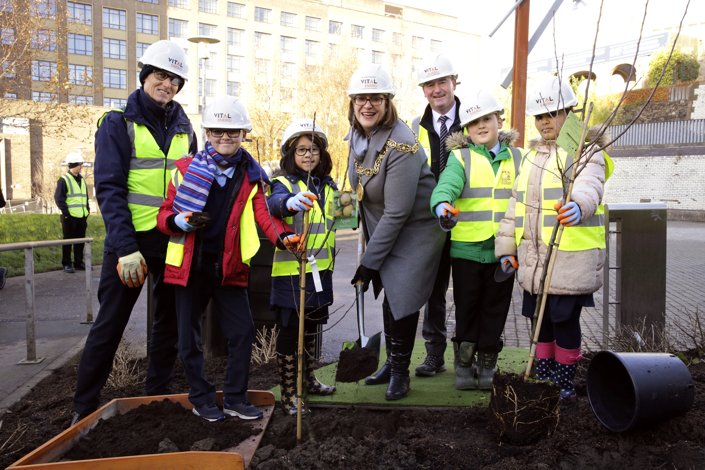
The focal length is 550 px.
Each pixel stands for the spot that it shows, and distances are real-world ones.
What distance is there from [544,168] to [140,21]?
57237 mm

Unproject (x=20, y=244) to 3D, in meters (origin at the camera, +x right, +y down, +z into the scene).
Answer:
(-2.64, 0.08, 4.36)

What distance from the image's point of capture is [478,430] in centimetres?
300

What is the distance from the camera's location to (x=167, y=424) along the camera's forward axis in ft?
9.76

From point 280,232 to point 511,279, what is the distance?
5.12 feet

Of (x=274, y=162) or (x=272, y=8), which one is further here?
(x=272, y=8)

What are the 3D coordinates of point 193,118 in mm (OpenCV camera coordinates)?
(-13322, -9769, 45750)

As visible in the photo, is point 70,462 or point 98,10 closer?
point 70,462

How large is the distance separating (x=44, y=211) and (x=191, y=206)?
109 ft

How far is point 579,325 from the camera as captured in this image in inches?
134

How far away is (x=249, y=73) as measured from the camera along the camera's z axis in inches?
1430

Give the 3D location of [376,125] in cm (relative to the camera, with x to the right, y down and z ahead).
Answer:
(15, -67, 333)

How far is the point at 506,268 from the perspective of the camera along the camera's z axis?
3.43 meters

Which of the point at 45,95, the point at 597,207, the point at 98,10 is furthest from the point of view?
the point at 98,10

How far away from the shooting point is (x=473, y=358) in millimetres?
3734

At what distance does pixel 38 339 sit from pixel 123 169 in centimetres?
340

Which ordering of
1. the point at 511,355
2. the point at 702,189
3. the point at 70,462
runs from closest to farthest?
the point at 70,462, the point at 511,355, the point at 702,189

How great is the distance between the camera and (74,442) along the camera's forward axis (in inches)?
109

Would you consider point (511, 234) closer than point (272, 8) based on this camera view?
Yes

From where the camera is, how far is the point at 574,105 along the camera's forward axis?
3.45 meters

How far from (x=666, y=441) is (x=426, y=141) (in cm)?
244

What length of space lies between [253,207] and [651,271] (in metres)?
3.38

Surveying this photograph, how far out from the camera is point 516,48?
274 inches
